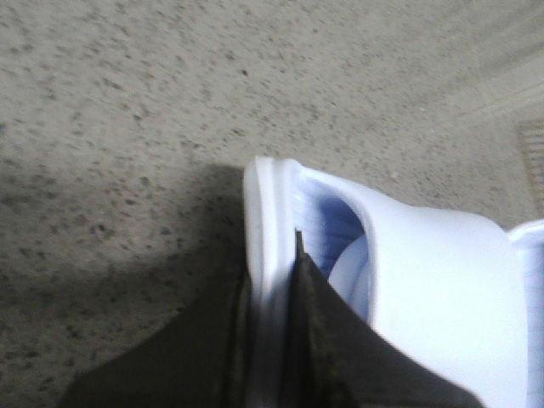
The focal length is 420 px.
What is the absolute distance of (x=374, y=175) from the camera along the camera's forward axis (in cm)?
22.6

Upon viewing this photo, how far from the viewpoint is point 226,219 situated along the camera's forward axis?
0.157m

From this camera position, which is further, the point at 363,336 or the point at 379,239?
the point at 379,239

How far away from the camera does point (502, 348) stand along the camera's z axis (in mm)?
165

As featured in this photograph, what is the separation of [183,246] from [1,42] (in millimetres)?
82

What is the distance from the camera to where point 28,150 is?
120mm

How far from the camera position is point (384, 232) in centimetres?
14.8

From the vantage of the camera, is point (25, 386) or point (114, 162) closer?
point (25, 386)

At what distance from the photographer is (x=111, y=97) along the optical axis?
141 millimetres

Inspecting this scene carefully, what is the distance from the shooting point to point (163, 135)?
0.491ft

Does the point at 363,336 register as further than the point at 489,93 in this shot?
No

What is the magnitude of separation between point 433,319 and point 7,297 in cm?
13.4

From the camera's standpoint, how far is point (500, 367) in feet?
0.536

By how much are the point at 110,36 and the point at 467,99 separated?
0.285 meters

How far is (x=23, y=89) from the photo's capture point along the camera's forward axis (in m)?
0.124

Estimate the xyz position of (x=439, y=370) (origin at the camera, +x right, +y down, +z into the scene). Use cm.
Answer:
(5.9, 6.5, 14.8)

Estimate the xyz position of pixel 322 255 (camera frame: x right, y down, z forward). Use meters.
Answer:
(0.020, 0.029, 0.169)

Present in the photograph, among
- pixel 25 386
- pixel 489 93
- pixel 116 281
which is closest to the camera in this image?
pixel 25 386

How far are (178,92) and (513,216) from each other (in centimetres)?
28.9

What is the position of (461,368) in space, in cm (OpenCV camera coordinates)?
(6.9, 6.7, 15.4)

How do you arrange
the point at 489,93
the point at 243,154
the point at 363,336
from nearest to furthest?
1. the point at 363,336
2. the point at 243,154
3. the point at 489,93

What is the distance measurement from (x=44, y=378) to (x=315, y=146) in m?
0.140
